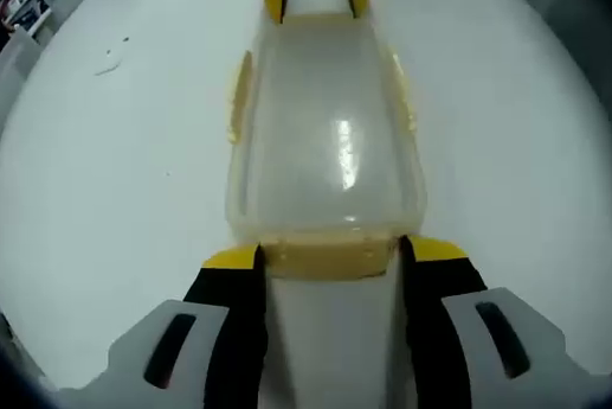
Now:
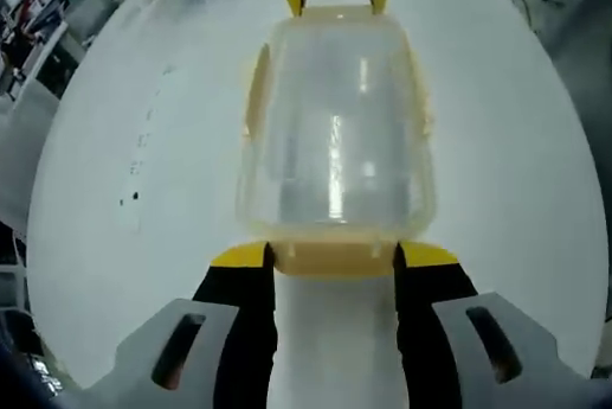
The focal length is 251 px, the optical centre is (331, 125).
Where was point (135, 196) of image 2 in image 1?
[125, 42]
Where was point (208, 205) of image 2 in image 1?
[199, 17]
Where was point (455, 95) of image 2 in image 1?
out of view
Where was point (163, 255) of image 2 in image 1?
[141, 64]
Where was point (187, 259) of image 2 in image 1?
[166, 55]
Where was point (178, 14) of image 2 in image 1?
out of view
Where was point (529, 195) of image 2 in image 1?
[471, 4]
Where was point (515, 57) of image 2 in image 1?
out of view
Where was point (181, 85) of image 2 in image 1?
out of view
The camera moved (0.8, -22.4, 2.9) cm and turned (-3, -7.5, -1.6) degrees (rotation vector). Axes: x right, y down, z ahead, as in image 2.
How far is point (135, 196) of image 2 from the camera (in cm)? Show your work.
In image 1: (125, 42)
Lens distortion: too large to triangulate
Estimated depth ≈ 23.9 cm
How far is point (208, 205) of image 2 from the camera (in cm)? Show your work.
In image 1: (199, 17)
Lens distortion: too large to triangulate
Estimated depth ≈ 22.5 cm
